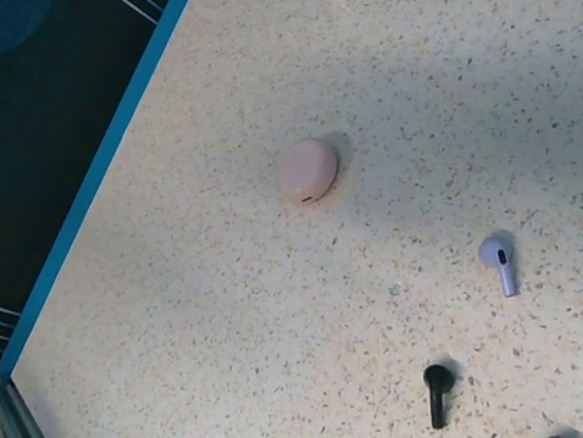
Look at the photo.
Does pixel [495, 268] or pixel [102, 248] sit farther from the camera? Pixel [102, 248].
Pixel [422, 117] vs pixel [546, 322]: is the first one farther from the camera? Yes.
So how far away from us is the pale pink round case at [308, 170] in this picture? Answer in cm. Round it. Write numbers in words. Forty-one centimetres.
How far does pixel [6, 192] lie from the point of view of this shot? Answer in cm. Round it. Write numbers in words. Sixty-nine centimetres.
Guess how far pixel [111, 202] is from the lens. Answer in cm. Round it. Write numbers in words. Sixty-four centimetres.
What's the depth to pixel [444, 166]? Answer in cm. Round it. Write numbers in words. Thirty-five centimetres.
